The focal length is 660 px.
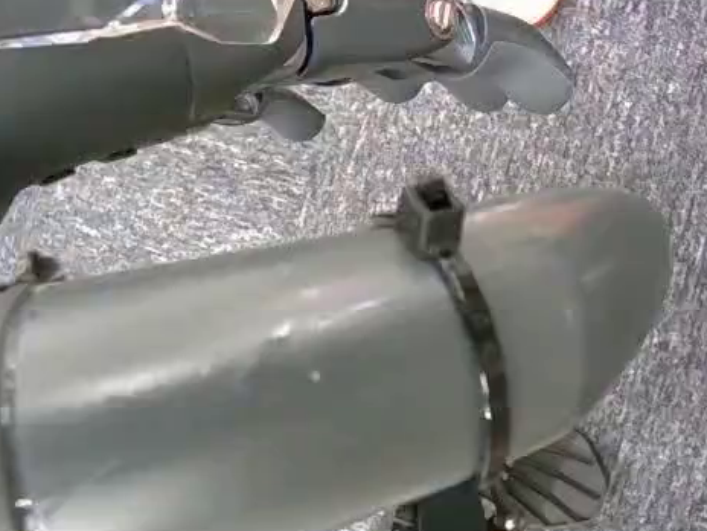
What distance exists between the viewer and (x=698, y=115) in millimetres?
588

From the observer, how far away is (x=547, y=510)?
0.615 metres

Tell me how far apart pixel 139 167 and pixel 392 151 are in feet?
1.326

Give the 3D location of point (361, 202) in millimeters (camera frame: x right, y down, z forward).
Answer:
(11, -72, 761)

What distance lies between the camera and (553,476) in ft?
2.003

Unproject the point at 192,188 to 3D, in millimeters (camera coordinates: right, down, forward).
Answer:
(-213, -103, 897)

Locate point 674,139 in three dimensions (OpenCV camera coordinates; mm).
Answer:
(298, -117, 597)

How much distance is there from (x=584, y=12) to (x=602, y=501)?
473mm

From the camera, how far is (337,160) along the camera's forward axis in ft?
2.574

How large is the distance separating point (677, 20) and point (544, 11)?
127mm

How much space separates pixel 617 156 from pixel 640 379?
0.693 feet

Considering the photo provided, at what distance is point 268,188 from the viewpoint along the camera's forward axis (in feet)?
2.728

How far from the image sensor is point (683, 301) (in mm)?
579

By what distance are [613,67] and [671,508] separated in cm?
41.5

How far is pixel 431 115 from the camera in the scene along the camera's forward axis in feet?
2.383

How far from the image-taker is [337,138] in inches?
31.01

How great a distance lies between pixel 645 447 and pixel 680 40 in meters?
0.380

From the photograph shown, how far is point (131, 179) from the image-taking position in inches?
37.81
